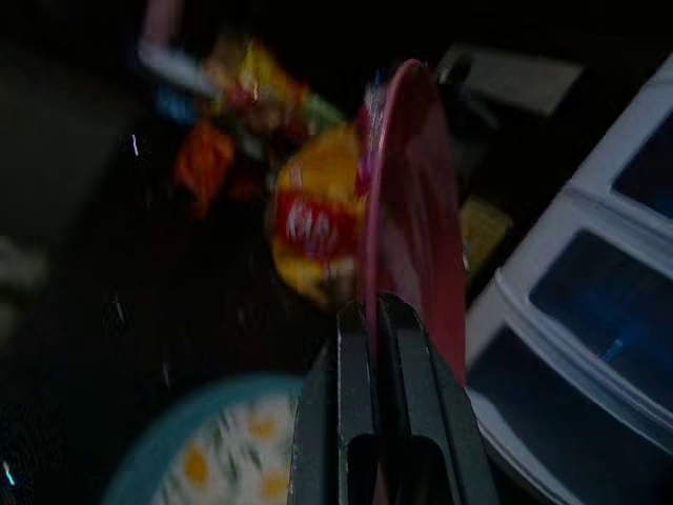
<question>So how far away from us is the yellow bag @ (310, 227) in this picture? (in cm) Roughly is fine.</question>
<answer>~43 cm</answer>
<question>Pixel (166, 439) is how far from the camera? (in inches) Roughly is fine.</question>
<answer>~8 in</answer>
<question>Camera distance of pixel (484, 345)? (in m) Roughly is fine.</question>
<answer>~0.38 m</answer>
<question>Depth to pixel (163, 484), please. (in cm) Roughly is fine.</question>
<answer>~18 cm</answer>
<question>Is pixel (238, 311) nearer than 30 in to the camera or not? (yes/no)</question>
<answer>Yes</answer>
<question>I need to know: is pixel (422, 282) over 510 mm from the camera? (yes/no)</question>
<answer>No</answer>
